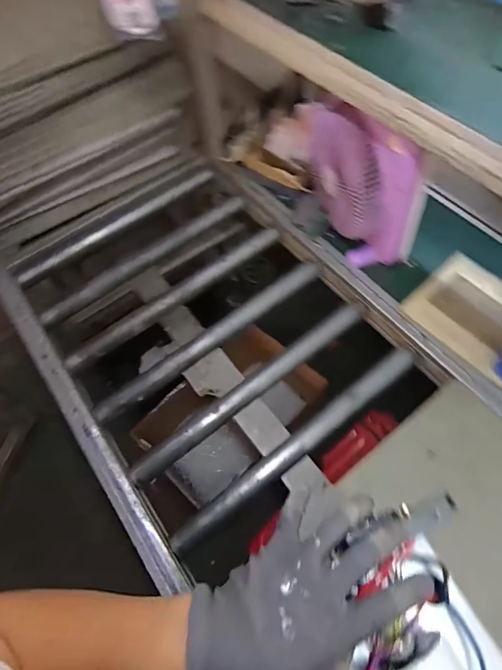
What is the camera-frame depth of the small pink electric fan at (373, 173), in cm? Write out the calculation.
Edge pixels: (348, 104), (361, 268)
Actual size parallel to the image plane ≈ 33.2 cm
Size in pixels = √((361 − 348)² + (268 − 104)²) = 165 px
Focal length ≈ 400 px
Depth = focal length × actual size / size in pixels = 400 × 33.2 / 165 = 80.5 cm
